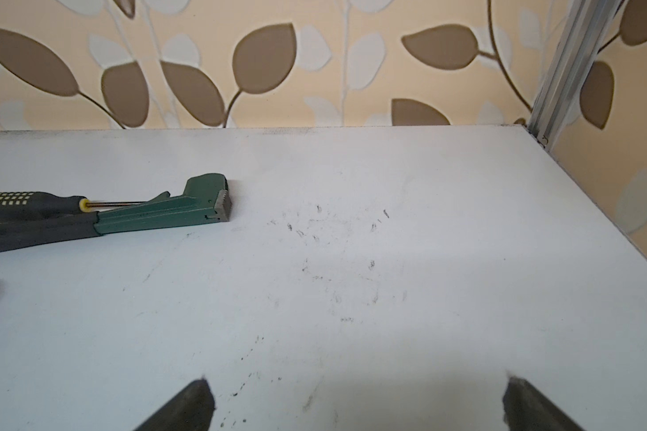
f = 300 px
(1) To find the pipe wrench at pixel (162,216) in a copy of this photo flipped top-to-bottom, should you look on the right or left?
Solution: left
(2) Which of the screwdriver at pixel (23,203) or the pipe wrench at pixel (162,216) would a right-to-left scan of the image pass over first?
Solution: the pipe wrench
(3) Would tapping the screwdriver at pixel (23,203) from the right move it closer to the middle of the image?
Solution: no
